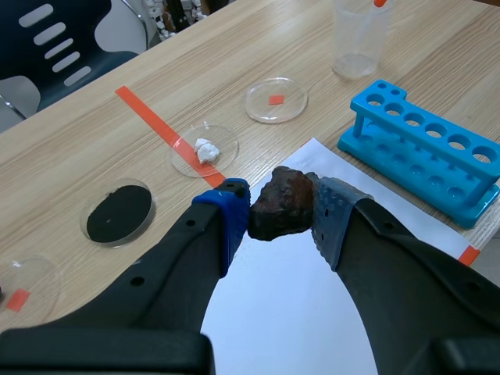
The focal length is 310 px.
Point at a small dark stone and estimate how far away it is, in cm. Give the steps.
Position in the image: (282, 211)
Opposite edges: (279, 236), (285, 167)
Span in the image = sqrt((285 - 279)^2 + (236 - 167)^2) = 69 px
Physical span ≈ 3.4 cm
Depth = focal length * physical span / span in the image = 310 * 3.4 / 69 = 15.3 cm
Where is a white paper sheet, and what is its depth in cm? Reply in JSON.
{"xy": [282, 316], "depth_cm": 27.8}
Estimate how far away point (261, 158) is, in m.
0.386
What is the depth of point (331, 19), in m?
0.543
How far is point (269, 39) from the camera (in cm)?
53.5
